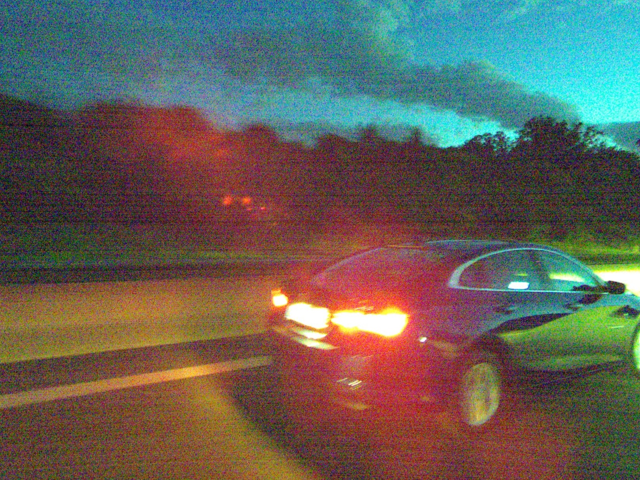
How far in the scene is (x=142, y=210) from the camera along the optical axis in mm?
28207

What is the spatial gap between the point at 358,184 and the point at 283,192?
12.4 metres

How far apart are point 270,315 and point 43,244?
25793 millimetres

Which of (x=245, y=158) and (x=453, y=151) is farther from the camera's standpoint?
(x=453, y=151)

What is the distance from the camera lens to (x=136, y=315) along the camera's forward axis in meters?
1.92

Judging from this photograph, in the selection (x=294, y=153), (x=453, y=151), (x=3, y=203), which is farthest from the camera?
(x=453, y=151)

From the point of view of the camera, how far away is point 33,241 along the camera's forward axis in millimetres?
22828

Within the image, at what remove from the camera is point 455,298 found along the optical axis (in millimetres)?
3011

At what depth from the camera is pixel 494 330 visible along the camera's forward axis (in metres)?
3.28

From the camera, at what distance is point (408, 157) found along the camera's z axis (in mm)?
58203

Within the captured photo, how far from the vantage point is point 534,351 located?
3.65m

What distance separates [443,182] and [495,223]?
10.6 metres

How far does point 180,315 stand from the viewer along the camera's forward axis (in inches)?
80.9

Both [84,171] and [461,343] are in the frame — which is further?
[84,171]

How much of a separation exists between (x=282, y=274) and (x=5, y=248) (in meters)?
25.2

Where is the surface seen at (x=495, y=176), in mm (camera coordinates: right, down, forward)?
(29715, -10490, 73496)

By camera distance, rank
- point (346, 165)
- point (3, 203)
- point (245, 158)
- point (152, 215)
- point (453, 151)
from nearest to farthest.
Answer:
point (3, 203)
point (152, 215)
point (245, 158)
point (346, 165)
point (453, 151)

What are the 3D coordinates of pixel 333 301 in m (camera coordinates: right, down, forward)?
(0.08, 0.37, 2.62)

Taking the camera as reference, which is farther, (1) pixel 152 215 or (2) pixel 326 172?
(2) pixel 326 172

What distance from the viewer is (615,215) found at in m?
83.0

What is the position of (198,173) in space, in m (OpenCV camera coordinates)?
(-10.75, -5.66, 36.10)

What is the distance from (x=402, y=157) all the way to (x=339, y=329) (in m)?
57.3

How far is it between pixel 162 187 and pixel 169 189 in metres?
0.70
